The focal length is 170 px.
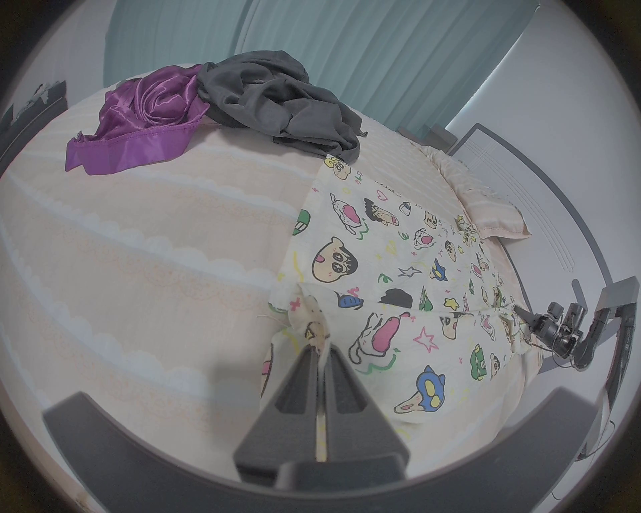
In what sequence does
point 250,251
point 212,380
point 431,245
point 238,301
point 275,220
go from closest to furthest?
1. point 212,380
2. point 238,301
3. point 250,251
4. point 275,220
5. point 431,245

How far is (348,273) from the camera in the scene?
15.2 cm

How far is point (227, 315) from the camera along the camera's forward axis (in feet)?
0.325

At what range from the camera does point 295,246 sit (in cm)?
14.6

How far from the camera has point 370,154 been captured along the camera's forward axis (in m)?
0.379

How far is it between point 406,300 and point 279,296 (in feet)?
0.371

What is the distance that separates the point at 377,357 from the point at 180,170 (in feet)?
0.833

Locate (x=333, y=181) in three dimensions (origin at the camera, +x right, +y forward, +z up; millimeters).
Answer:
(18, 225, 104)

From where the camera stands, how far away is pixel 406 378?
108 millimetres

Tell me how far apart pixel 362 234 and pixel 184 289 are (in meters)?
0.176

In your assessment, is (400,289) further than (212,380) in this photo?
Yes

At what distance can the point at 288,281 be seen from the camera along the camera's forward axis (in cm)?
12.7

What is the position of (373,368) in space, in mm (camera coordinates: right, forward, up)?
(37, 105, -78)

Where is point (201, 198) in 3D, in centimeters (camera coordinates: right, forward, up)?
(-11.0, 13.6, 5.4)

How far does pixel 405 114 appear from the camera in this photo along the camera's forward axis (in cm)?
110.1

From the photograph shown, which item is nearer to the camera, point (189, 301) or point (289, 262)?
point (189, 301)

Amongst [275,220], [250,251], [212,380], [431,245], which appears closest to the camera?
[212,380]

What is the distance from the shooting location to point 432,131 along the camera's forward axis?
3.789 feet

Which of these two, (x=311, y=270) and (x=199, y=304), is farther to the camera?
(x=311, y=270)

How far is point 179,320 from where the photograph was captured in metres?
0.084

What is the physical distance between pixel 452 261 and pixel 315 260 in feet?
0.883

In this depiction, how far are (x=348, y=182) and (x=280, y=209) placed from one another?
124mm
